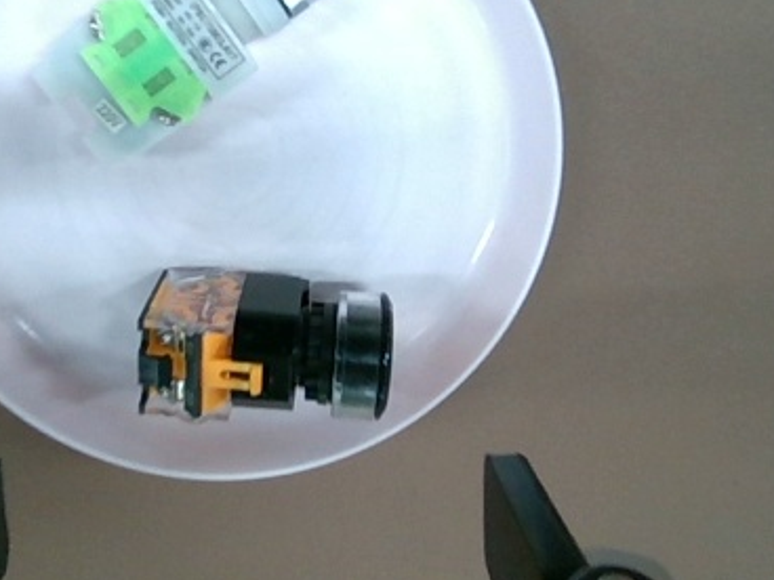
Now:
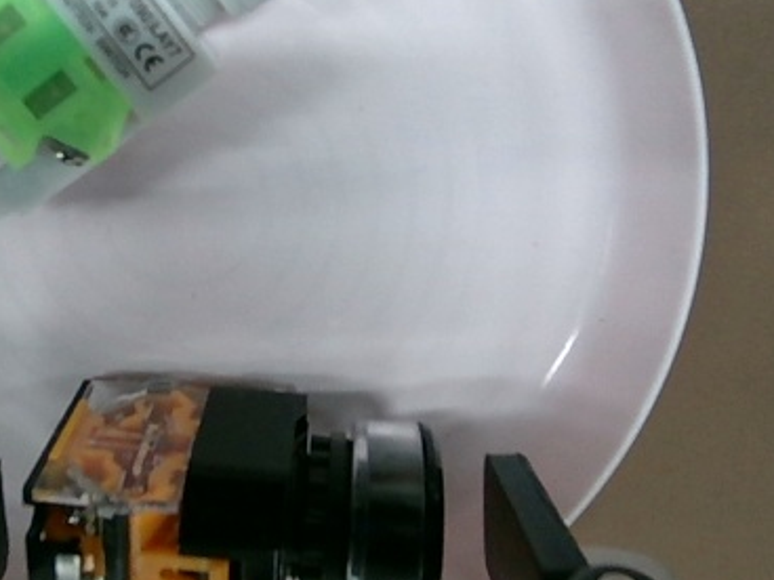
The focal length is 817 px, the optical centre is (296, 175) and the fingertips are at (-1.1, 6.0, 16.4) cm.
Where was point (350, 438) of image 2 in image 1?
[336, 301]
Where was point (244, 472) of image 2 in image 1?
[271, 314]
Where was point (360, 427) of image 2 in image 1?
[342, 295]
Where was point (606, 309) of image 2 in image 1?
[503, 227]
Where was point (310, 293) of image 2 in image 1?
[312, 214]
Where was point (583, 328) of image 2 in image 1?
[488, 240]
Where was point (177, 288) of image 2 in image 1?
[225, 210]
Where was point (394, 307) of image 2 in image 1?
[367, 224]
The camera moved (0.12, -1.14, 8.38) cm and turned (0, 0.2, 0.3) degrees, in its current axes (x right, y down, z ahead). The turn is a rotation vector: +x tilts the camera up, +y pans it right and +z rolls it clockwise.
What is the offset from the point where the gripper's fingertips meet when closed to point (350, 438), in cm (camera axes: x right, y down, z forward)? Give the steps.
Match in image 1: (336, 301)
Lens distortion: small
Without the rotation = (336, 301) rotated by (0, -0.2, -0.3) degrees = (334, 301)
Disparity in y = 301 − 438 = -137 px
Pixels from centre = 301 − 175 = 126 px
Depth = (focal length × move down − pixels from centre × move ahead) ÷ disparity = (817 × (-1.14) − 126 × 8.38) ÷ (-137) = (-931.38 − 1055.88) ÷ (-137) = -1987.26 ÷ (-137) = 14.5 cm
Right of the camera = (x − centre x) × depth ÷ focal length = (350 − 296) × 14.5 ÷ 817 = 1.0 cm
Down from the camera = (y − centre y) × depth ÷ focal length = (438 − 175) × 14.5 ÷ 817 = 4.7 cm
Offset = (right, down, depth) − fingertips = (1.0, 4.7, 14.5) − (-1.1, 6.0, 16.4) = (2.1, -1.3, -1.9) cm
Is that point where the fingertips would close? maybe
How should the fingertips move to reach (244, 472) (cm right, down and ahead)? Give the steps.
Match in image 1: (271, 314)
Lens distortion: small
Without the rotation = (271, 314) rotated by (0, -0.2, -0.3) degrees = (269, 314)
Disparity in y = 314 − 472 = -158 px
Pixels from centre = 314 − 175 = 139 px
Depth = (focal length × move down − pixels from centre × move ahead) ÷ disparity = (817 × (-1.14) − 139 × 8.38) ÷ (-158) = (-931.38 − 1164.82) ÷ (-158) = -2096.2 ÷ (-158) = 13.3 cm
Right of the camera = (x − centre x) × depth ÷ focal length = (244 − 296) × 13.3 ÷ 817 = -0.8 cm
Down from the camera = (y − centre y) × depth ÷ focal length = (472 − 175) × 13.3 ÷ 817 = 4.8 cm
Offset = (right, down, depth) − fingertips = (-0.8, 4.8, 13.3) − (-1.1, 6.0, 16.4) = (0.3, -1.2, -3.1) cm
Is that point where the fingertips would close? maybe
